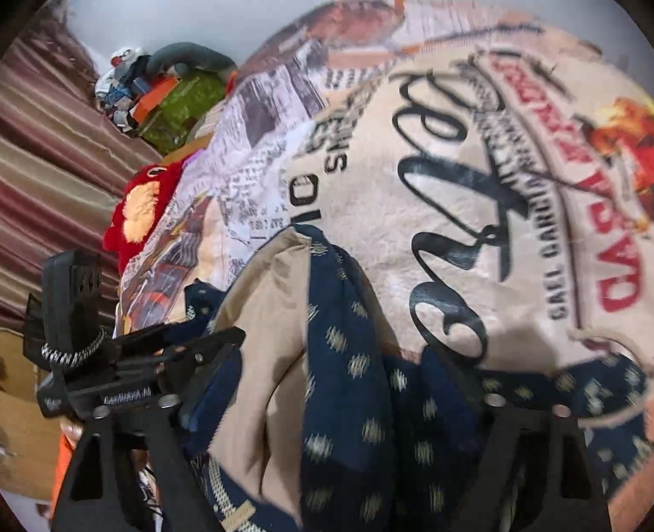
- Work out how far the spot at pixel (146,252) is from the camera's viewpoint. Answer in cm. Digits only.
= 38
- Tell me the distance between the camera and the spot at pixel (433,214). Answer in cm. Digits only.
= 16
- What's the z-distance of the spot at pixel (422,287) from the camera (cm)? Digits only.
= 17
- The spot at pixel (236,126) nearer to the lens than the spot at pixel (480,243)?
= No.
